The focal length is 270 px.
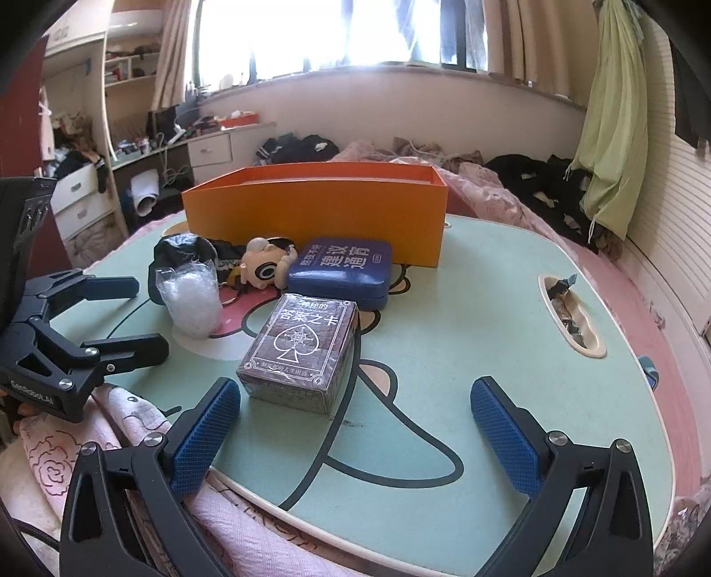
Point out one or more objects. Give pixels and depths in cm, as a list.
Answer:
- card box [300, 353]: 11.2 cm

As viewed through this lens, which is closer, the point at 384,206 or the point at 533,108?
the point at 384,206

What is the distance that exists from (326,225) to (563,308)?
0.203 m

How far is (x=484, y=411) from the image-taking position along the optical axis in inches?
3.71

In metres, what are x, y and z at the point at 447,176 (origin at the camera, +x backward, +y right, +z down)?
(-0.668, 0.254, -0.345)

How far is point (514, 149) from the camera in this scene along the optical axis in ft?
3.431

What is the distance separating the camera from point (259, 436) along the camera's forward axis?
0.099m

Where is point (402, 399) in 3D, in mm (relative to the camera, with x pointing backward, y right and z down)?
(-116, 21, 43)

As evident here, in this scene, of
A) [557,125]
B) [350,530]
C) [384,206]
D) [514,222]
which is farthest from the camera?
[557,125]

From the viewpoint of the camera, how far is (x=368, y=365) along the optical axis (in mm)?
133

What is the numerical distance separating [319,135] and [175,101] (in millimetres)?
1150

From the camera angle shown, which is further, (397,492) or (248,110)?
(248,110)

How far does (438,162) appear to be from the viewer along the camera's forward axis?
1109 mm

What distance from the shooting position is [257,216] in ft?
0.691

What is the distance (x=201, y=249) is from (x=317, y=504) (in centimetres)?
17.2

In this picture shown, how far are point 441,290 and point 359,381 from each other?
9.8 centimetres

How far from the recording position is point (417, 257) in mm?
208

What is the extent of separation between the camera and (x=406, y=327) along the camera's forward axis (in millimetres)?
156
